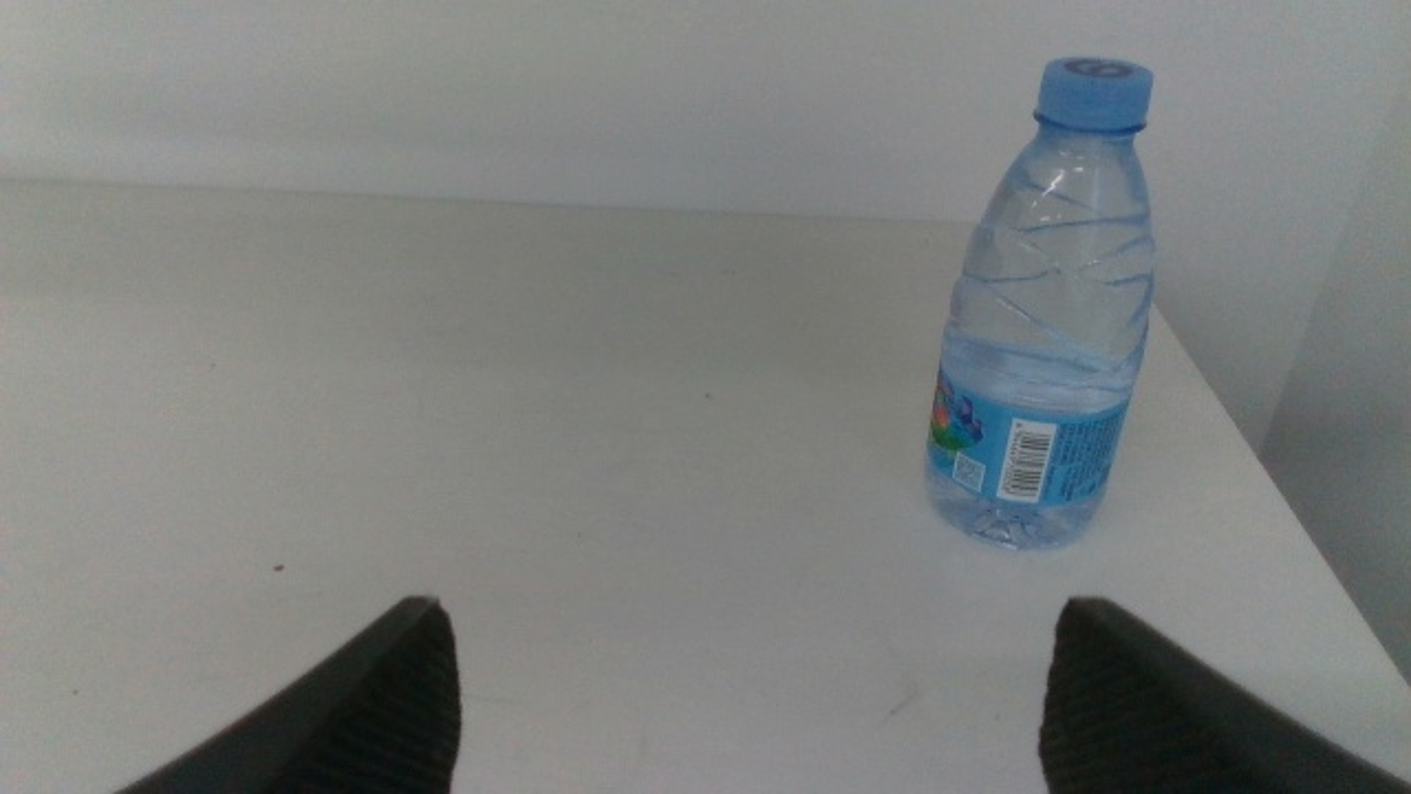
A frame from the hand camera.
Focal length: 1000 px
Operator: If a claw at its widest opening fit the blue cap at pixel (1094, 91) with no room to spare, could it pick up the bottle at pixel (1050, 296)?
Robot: no
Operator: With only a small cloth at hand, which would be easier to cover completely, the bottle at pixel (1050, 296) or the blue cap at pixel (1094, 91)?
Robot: the blue cap
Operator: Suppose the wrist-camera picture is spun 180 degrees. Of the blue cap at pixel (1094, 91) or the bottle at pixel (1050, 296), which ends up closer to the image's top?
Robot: the bottle
